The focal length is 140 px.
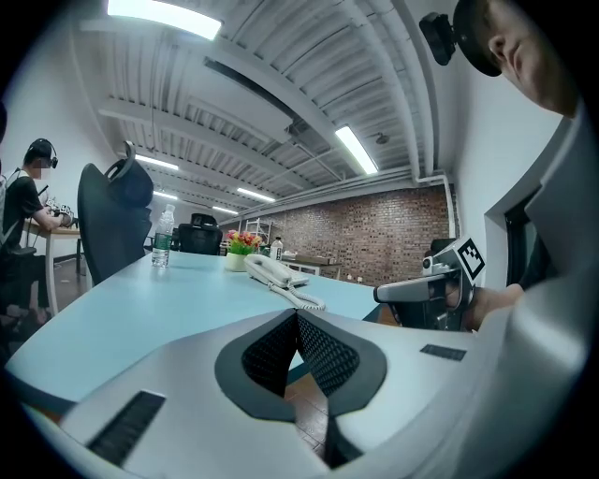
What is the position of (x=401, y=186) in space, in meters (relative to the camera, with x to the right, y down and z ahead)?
(2.355, -1.216, 2.740)

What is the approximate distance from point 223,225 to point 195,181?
6.333ft

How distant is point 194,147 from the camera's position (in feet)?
8.006

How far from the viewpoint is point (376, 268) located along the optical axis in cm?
306.0

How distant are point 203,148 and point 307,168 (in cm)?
256.6

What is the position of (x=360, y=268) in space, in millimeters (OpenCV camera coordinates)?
(1529, 742, 3295)

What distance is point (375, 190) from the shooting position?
3122 millimetres

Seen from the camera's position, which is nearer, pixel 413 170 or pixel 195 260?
pixel 195 260

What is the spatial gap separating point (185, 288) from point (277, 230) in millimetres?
5090

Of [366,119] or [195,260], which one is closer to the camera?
[195,260]

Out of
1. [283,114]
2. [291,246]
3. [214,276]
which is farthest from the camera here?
[291,246]

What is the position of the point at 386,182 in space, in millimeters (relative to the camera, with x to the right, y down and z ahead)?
(2098, -1361, 2963)

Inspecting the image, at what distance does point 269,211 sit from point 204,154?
2.933 m

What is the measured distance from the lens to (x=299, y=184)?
3.910 metres

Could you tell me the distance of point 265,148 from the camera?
8.821ft

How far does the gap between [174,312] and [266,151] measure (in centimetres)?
338.5

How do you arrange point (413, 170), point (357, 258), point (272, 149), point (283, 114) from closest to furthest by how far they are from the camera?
point (283, 114)
point (413, 170)
point (272, 149)
point (357, 258)

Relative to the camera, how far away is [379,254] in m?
3.069

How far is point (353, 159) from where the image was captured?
2.545 m

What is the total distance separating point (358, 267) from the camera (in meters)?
3.334

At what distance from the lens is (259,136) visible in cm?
200.8

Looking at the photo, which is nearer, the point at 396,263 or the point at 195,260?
the point at 195,260

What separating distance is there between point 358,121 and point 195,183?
5.086 meters
